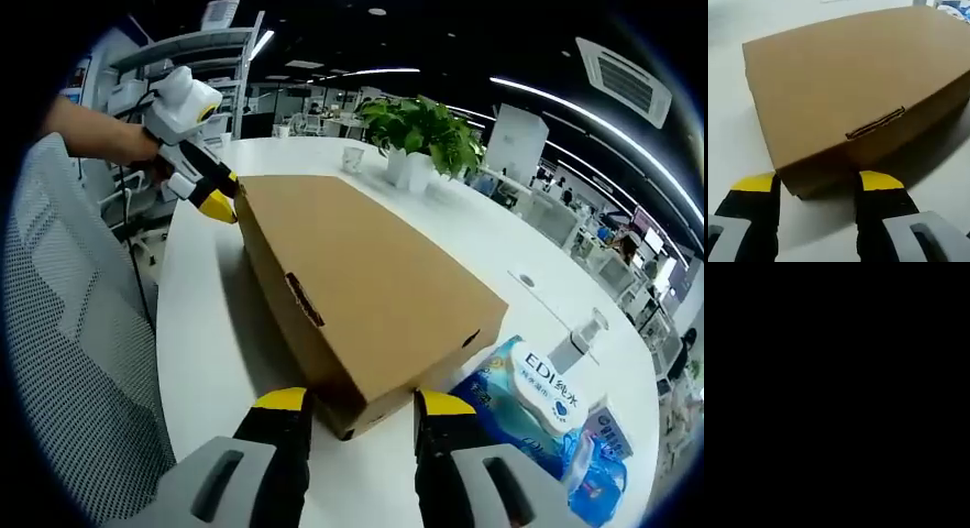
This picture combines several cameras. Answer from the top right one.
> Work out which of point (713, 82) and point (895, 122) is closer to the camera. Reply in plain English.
The closer one is point (895, 122).
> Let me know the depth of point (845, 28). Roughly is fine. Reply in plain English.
7 inches or so.
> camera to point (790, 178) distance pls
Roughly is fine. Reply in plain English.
That's 4 inches.
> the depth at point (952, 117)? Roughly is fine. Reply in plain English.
Depth: 9 inches.
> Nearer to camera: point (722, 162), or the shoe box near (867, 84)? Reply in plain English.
The shoe box near (867, 84) is closer to the camera.
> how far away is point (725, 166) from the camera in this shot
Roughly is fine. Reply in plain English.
It's about 8 inches away.
